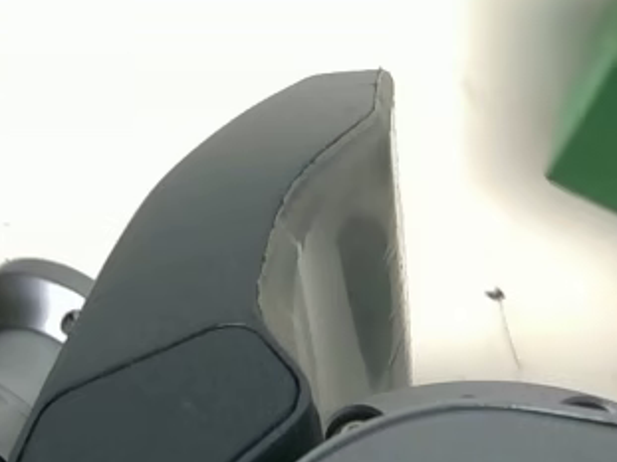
Query: Please tell me the depth of point x=540, y=74 as seen from the camera. Use mm. Number only.
Result: 223
Query: Compared with point x=26, y=330, is point x=286, y=74 farther from the camera?
Result: no
Query: Find the depth of point x=155, y=326. Use mm. Number only.
Result: 79
Query: Let me know the depth of point x=139, y=240. Use mm. Number only.
Result: 89
Query: Need to know if point x=181, y=133 is further from the camera than point x=459, y=165.
Result: yes
Query: What is the direct line distance between point x=139, y=240 and point x=181, y=133, in mm? Number only.
Result: 213
Query: What's the straight distance from point x=155, y=326 over to point x=26, y=330, in mm? Number only.
Result: 322
